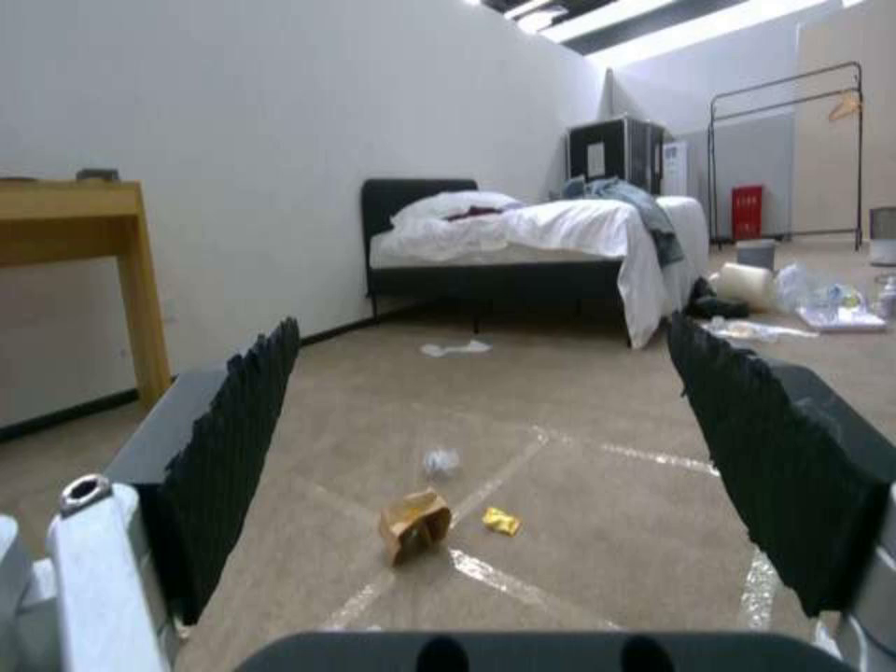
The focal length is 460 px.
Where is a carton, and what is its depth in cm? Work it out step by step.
Location: (413, 524)
Opposite edges: (383, 541), (447, 505)
Size in pixels = sqrt((447 - 383)^2 + (541 - 505)^2) = 73 px
Real size ≈ 15.1 cm
Depth = focal length * real size / size in pixels = 460 * 15.1 / 73 = 95.2 cm
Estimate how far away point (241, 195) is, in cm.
273.1
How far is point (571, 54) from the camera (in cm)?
601.9
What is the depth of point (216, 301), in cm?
261.5
